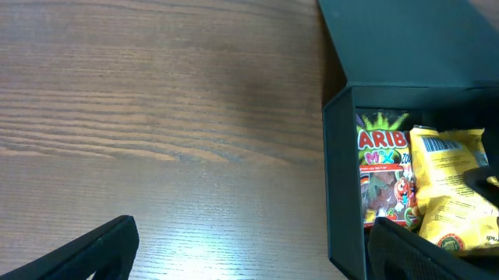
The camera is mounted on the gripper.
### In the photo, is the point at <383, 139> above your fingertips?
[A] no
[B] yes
B

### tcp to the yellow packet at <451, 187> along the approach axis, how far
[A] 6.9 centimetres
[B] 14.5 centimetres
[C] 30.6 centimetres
B

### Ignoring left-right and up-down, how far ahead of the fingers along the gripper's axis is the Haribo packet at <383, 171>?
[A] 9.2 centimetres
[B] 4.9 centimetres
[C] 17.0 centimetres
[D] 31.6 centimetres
C

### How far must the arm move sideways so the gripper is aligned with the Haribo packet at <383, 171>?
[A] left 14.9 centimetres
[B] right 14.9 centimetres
B

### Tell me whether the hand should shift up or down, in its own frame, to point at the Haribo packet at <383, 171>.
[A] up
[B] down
B

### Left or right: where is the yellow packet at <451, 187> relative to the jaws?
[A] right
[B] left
A

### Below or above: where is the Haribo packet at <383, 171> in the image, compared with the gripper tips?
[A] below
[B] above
B

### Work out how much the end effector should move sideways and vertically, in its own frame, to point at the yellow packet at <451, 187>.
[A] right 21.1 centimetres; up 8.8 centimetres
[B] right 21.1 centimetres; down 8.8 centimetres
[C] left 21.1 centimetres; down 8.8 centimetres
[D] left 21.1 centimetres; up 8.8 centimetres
B

